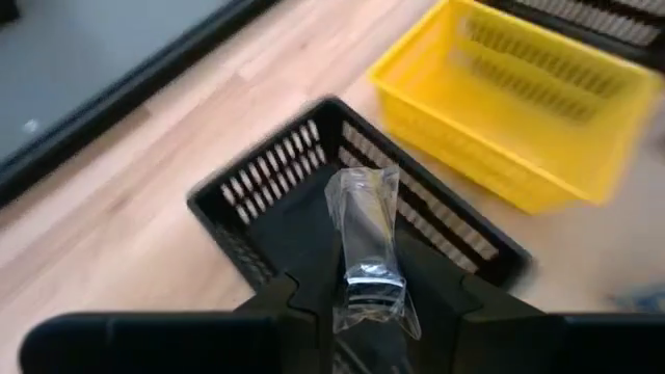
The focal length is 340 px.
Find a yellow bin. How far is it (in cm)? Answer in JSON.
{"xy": [513, 102], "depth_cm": 26.4}
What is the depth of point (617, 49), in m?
0.283
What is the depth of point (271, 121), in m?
0.267
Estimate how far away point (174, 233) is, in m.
0.226
